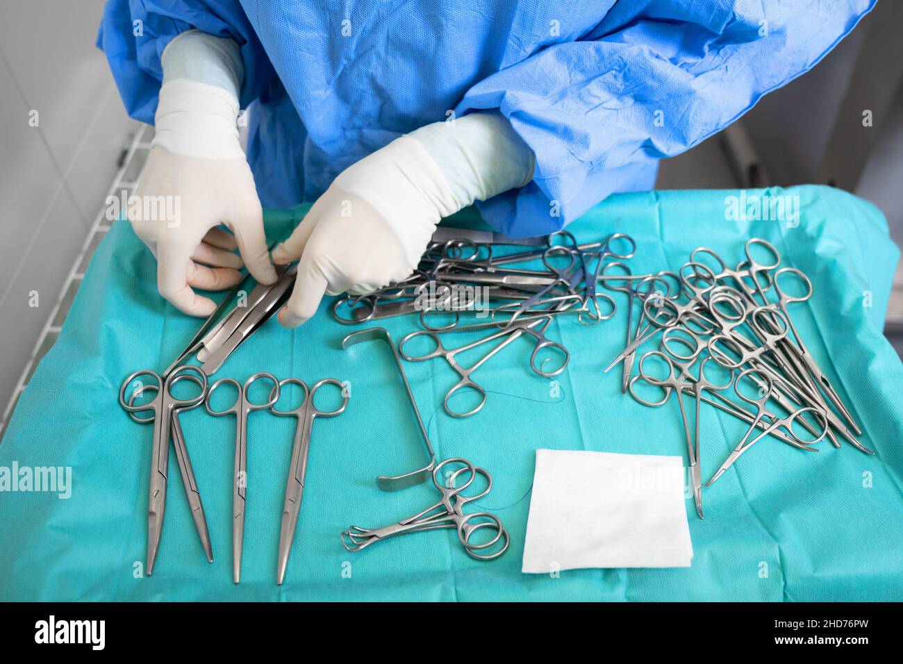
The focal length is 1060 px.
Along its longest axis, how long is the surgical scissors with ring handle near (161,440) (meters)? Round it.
about 0.16 metres
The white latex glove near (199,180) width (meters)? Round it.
about 0.09 metres
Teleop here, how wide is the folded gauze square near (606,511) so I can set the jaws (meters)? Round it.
about 0.11 metres
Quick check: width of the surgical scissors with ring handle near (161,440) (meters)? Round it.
about 0.06 metres
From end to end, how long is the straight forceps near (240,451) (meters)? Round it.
about 0.15 metres
